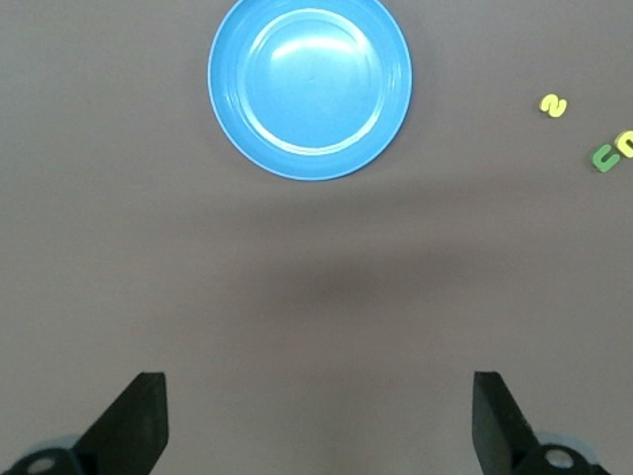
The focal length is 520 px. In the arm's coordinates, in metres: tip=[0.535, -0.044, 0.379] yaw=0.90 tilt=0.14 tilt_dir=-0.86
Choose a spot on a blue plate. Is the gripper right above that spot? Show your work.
Blue plate: at (310, 73)
Where the gripper would land: (353, 167)
Gap right in the picture ≈ -0.042 m
Gap up in the picture ≈ 0.093 m
Picture right, in the arm's axes = (cos(yaw), sin(yaw)) = (cos(0.90), sin(0.90)) = (0.622, 0.783)
Picture up, in the arm's axes = (-sin(yaw), cos(yaw)) = (-0.783, 0.622)
Move = gap right * picture right + gap up * picture up = -0.042 * (0.622, 0.783) + 0.093 * (-0.783, 0.622) = (-0.099, 0.025) m
New position = tip + move = (0.535, -0.044) + (-0.099, 0.025) = (0.436, -0.019) m
Distance to move = sqrt((-0.099)^2 + 0.025^2) = 0.102 m
Lined up (within 0.02 m)? 0.102 >= 0.02, so no
